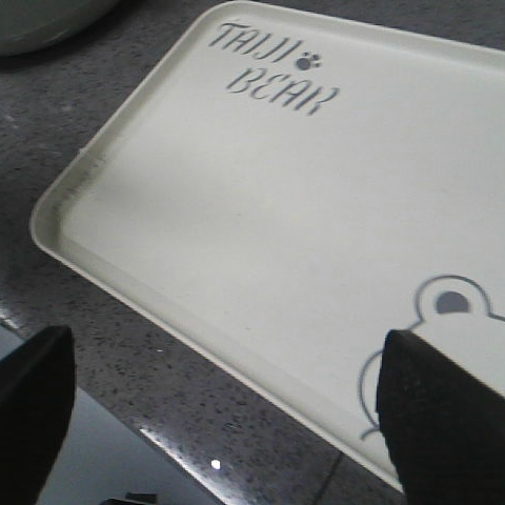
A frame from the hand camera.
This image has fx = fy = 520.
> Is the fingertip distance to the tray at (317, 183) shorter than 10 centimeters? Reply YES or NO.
NO
